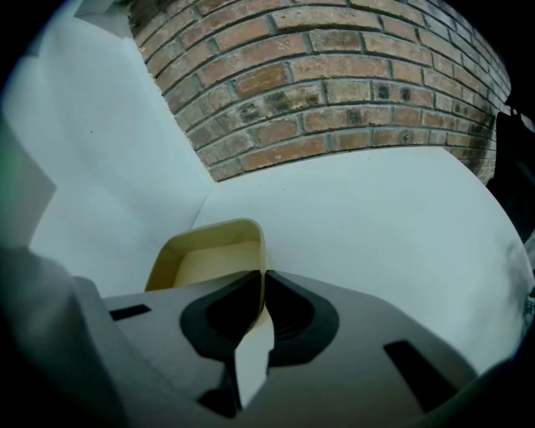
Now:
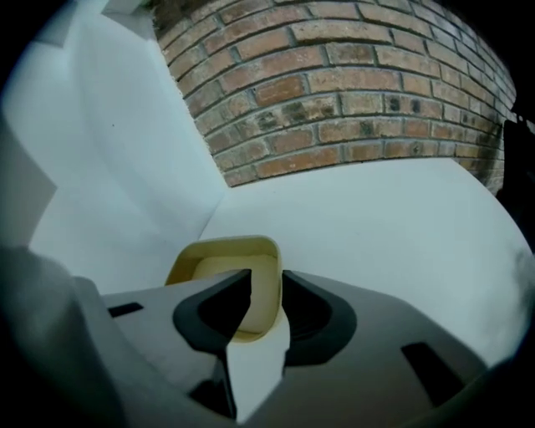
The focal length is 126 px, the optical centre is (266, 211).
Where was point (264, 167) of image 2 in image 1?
[249, 160]
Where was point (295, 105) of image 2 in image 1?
[277, 95]
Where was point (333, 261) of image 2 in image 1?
[317, 254]
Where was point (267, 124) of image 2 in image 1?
[249, 116]
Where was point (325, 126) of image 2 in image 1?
[310, 115]
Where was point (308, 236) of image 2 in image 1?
[293, 229]
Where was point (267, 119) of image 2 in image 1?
[248, 111]
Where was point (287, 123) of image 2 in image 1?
[270, 113]
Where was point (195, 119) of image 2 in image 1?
[175, 115]
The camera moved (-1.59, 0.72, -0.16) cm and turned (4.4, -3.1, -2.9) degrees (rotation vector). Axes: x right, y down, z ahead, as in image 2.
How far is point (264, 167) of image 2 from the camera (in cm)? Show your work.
In image 1: (249, 160)
Lens distortion: small
With the camera's turn undone = (249, 160) rotated by (-4.4, 3.1, 2.9) degrees = (259, 171)
Shift in x = 259 - 264 = -5 px, too small to triangulate
Estimated depth ≈ 34.8 cm
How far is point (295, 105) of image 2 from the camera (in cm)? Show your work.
In image 1: (277, 95)
Lens distortion: too large to triangulate
Estimated depth ≈ 23.1 cm
